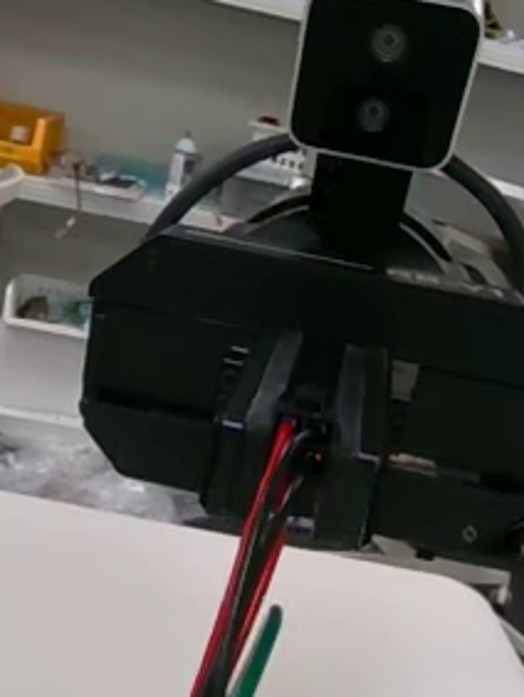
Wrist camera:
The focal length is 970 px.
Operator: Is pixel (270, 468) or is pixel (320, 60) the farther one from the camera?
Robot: Pixel (320, 60).
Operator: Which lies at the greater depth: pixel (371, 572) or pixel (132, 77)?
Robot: Pixel (132, 77).
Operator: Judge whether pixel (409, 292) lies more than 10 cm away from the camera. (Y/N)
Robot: Y.
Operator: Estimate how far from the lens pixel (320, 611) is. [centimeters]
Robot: 93.6 cm.
